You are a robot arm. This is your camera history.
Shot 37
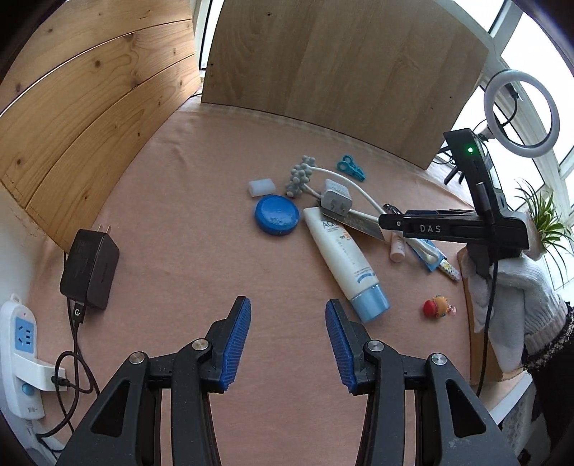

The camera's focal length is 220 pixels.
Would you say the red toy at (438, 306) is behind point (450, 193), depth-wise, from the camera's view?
no

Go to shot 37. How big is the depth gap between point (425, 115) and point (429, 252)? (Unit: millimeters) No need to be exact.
99

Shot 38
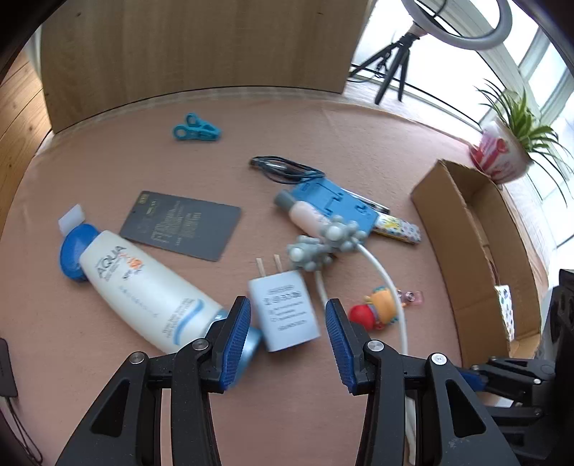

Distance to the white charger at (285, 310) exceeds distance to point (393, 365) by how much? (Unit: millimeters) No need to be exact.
65

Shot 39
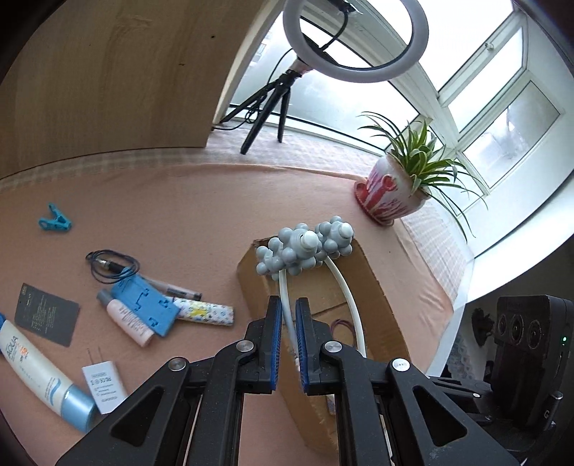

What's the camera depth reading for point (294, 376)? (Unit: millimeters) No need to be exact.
179

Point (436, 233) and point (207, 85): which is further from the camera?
point (436, 233)

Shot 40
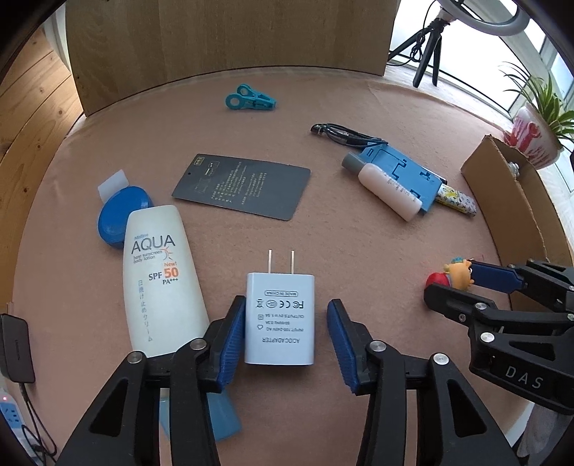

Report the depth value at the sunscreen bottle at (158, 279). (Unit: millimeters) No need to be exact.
99

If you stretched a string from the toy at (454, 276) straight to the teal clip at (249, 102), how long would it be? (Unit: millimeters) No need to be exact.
246

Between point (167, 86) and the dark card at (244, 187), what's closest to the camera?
dark card at (244, 187)

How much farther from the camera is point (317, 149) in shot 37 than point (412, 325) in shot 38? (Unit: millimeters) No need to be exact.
188

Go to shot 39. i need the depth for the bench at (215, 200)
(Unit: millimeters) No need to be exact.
312

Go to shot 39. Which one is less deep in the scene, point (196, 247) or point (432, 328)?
point (196, 247)

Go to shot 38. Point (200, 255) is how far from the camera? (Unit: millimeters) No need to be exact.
156

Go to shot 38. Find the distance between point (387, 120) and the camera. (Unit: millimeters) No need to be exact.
326

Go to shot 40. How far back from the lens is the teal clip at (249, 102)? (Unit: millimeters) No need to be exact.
195

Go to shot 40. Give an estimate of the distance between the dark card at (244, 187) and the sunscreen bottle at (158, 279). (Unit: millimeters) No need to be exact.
92

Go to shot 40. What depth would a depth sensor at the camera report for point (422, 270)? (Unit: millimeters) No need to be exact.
143

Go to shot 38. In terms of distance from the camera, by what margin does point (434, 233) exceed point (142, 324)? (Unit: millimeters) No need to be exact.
102

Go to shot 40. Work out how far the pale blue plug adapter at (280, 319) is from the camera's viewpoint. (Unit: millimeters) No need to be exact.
102

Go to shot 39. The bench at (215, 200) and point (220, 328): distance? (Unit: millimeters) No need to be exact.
183

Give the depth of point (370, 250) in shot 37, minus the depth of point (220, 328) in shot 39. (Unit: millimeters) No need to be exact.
48

